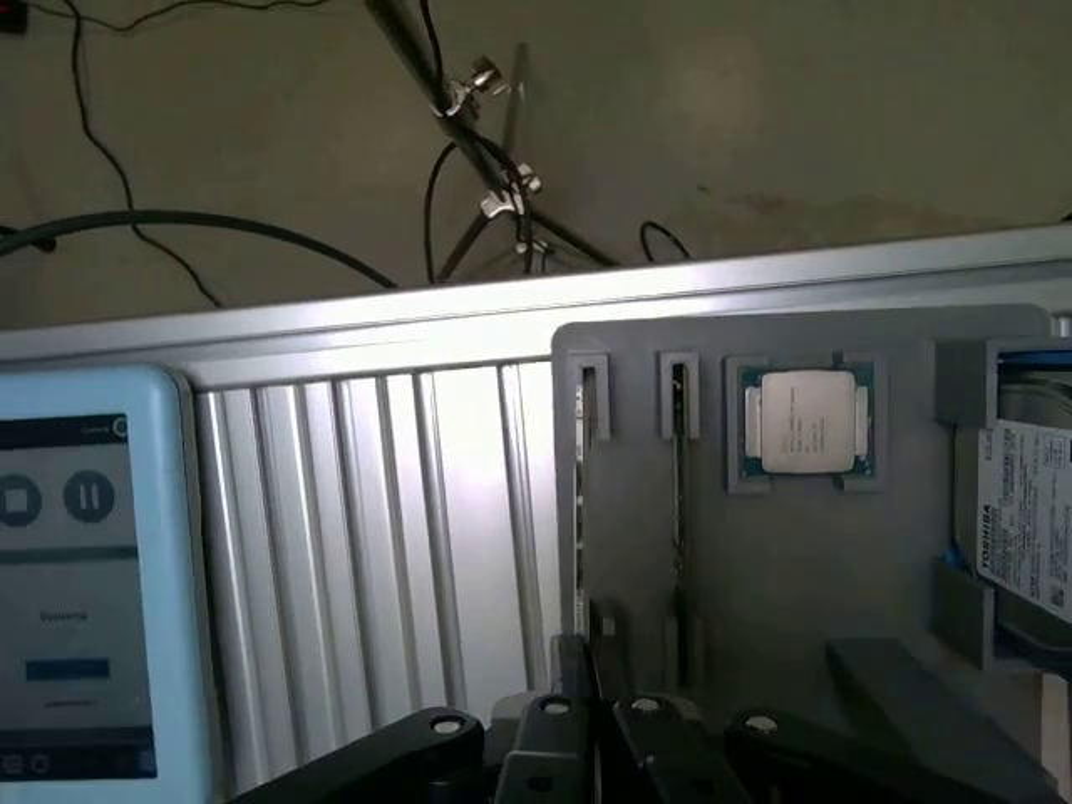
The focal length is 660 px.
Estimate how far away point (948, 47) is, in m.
1.091
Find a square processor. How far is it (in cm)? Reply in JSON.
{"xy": [806, 417], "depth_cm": 26.9}
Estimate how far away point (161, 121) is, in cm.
120.3
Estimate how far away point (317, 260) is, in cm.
118.6
